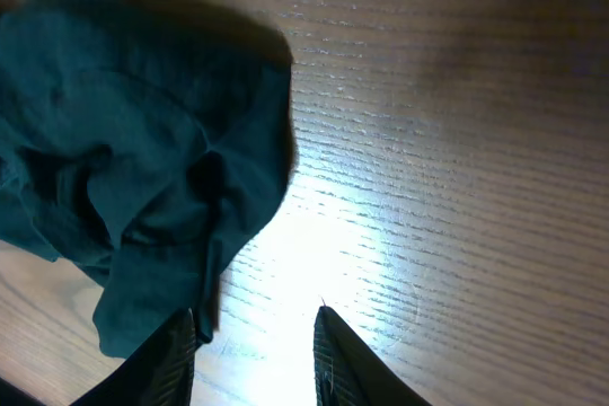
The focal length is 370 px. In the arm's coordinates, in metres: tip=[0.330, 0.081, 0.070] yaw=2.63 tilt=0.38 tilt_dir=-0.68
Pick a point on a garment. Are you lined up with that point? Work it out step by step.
Garment: at (94, 123)
Spot straight below the gripper: (323, 216)
Gap right in the image ≈ -0.100 m
Gap up in the image ≈ 0.040 m
Image right, in the arm's axes = (cos(yaw), sin(yaw)) = (cos(2.63), sin(2.63)) = (-0.872, 0.490)
Image up, in the arm's axes = (-sin(yaw), cos(yaw)) = (-0.490, -0.872)
Move = gap right × image right + gap up × image up = -0.100 × (-0.872, 0.490) + 0.040 × (-0.490, -0.872) = (0.068, -0.084) m
Goal = tip + move = (0.330, 0.081) + (0.068, -0.084) = (0.398, -0.003) m
Length of the move = √(0.068² + (-0.084)²) = 0.108 m
Lined up (within 0.02 m)? 0.108 ≥ 0.02, so no
